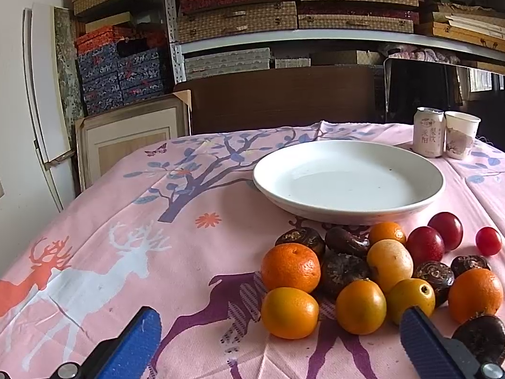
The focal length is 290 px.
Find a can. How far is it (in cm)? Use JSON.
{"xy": [427, 120], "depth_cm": 46.2}
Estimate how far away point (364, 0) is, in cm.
92.8
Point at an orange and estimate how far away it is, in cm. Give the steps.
Pixel: (293, 266)
Edges: (261, 265), (320, 269)
Span in the image = √((320 − 261)² + (269 − 265)²) = 59 px
Physical span ≈ 4.4 cm
Distance = focal length × physical span / span in the image = 290 × 4.4 / 59 = 21.6 cm
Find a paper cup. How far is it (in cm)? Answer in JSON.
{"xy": [462, 126], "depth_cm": 43.7}
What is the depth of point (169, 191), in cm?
43.2
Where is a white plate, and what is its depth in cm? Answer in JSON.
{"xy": [337, 182], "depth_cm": 40.0}
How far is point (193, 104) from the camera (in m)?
1.190
